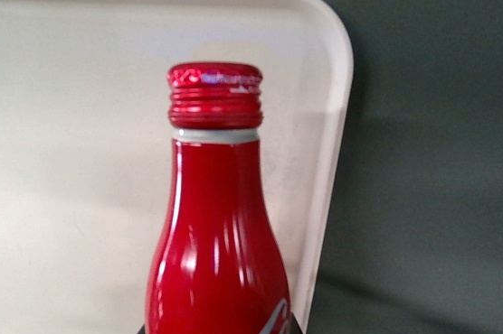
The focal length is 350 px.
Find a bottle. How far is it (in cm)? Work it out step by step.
Position in the image: (219, 301)
Endpoints: (158, 244), (276, 244)
Span in the image = 276 − 158 = 118 px
Actual span ≈ 3.6 cm
Distance from the camera = focal length × actual span ÷ span in the image = 350 × 3.6 ÷ 118 = 10.7 cm
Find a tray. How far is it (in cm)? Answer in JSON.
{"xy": [60, 132], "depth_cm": 20.6}
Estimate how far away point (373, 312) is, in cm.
17.2
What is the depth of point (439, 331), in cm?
16.5
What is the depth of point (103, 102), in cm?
19.5
